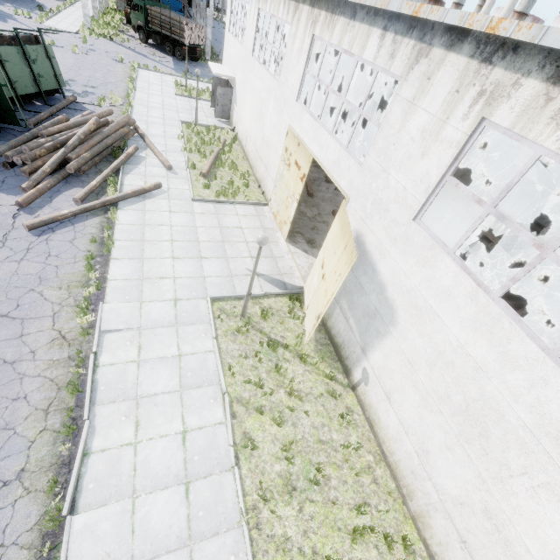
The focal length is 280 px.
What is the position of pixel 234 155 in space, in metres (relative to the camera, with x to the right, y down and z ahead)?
(-2.89, -7.99, 17.94)

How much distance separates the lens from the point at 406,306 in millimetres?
6379

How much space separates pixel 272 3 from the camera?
1298 centimetres

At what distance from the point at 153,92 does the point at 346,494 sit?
28098 millimetres

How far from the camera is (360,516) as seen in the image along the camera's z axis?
628 cm

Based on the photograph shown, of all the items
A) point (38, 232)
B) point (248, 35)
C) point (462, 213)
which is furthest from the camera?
point (248, 35)

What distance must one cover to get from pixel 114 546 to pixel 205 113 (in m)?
24.8

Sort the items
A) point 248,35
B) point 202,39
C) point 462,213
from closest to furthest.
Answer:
point 462,213
point 248,35
point 202,39

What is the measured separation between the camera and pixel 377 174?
707 centimetres

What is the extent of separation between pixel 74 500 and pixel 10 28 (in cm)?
3832

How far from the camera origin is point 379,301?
23.6 ft

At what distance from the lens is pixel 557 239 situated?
392cm

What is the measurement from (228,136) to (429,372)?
19.8 m

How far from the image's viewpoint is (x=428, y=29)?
220 inches

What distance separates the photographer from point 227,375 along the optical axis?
7.73 m

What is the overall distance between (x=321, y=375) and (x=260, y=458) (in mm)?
2885

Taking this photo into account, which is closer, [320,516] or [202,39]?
[320,516]

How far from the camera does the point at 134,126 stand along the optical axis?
16.6 m

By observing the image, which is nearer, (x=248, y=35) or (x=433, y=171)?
(x=433, y=171)

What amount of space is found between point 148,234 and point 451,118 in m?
10.1

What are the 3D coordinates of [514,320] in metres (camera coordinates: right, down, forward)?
(3.73, 0.65, 4.44)

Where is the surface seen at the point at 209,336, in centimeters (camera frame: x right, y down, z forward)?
(-213, 171, 848)
